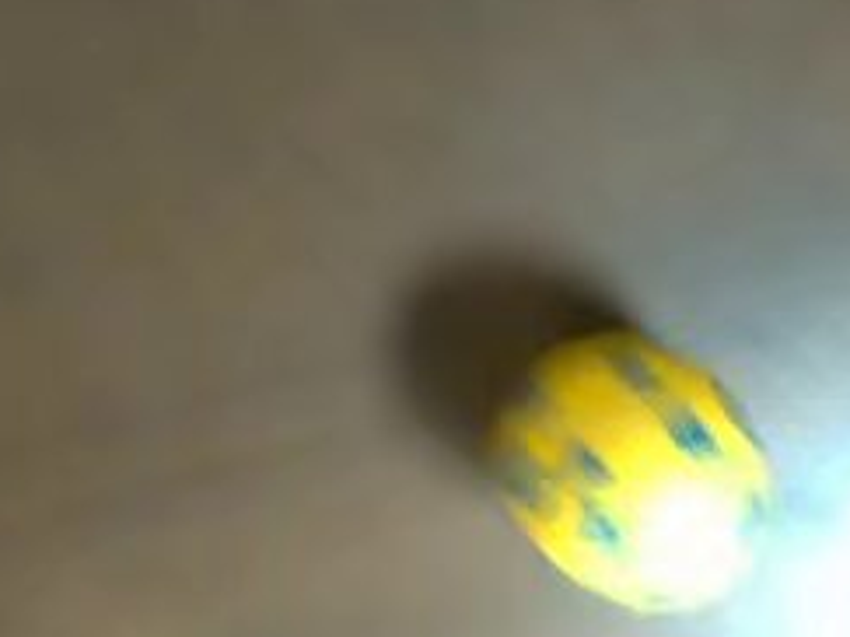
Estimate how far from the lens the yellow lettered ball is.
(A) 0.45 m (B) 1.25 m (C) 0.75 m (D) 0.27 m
D

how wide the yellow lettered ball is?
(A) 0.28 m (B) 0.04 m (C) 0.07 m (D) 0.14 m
C

